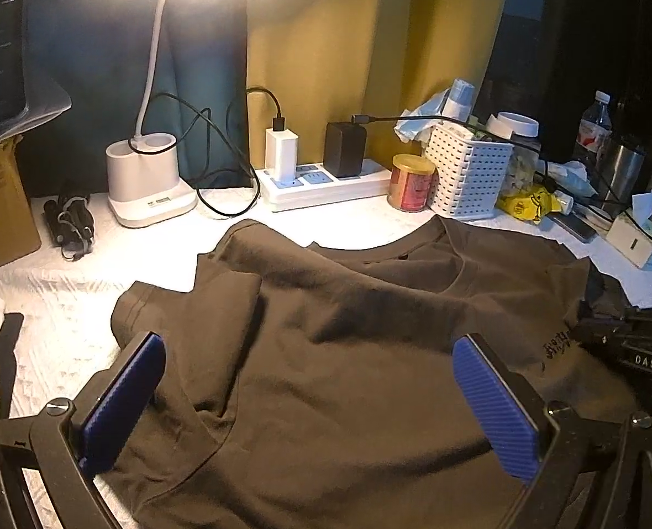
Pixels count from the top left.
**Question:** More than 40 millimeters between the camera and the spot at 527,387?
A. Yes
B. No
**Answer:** A

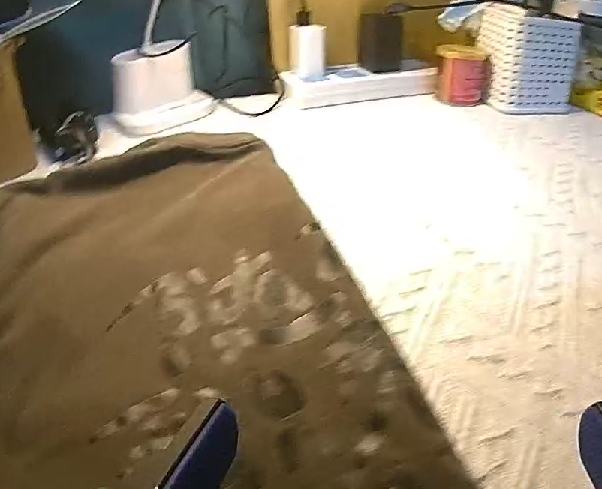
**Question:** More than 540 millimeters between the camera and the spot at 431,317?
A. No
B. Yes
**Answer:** A

